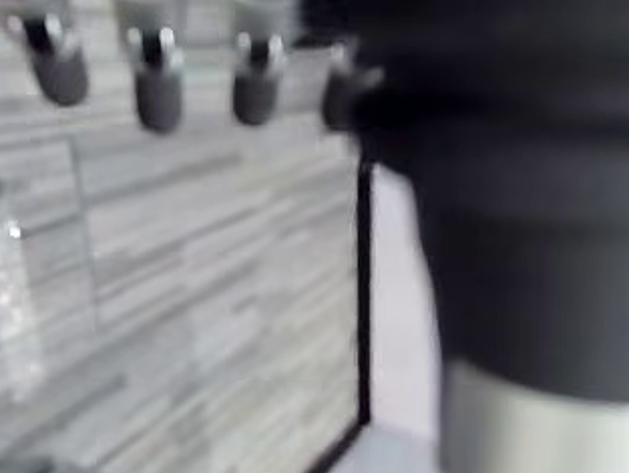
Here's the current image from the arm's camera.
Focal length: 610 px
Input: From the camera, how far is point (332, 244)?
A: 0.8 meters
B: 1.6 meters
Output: B
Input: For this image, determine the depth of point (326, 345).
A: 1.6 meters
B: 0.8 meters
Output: A
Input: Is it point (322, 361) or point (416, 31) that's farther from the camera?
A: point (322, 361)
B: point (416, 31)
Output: A
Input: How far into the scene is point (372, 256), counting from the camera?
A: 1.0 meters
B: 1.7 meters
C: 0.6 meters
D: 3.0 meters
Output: B
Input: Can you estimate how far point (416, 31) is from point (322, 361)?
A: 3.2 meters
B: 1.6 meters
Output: B
